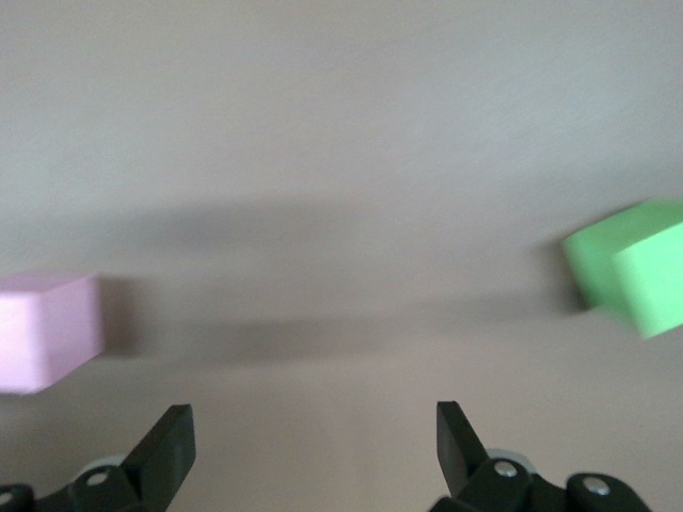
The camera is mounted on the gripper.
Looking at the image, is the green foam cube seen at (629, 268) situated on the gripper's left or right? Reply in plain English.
With the gripper as reference, the green foam cube seen at (629, 268) sits to the right.
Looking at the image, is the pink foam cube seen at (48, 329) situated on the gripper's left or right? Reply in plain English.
With the gripper as reference, the pink foam cube seen at (48, 329) sits to the left.
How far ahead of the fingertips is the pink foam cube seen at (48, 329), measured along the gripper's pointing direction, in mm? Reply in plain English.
Only counting the approach direction, the pink foam cube seen at (48, 329) is forward of the fingertip plane by 105 mm.
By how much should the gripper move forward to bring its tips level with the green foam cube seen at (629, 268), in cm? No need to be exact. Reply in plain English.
Looking down the gripper's axis, the fingertips are behind the green foam cube seen at (629, 268) by 8 cm.
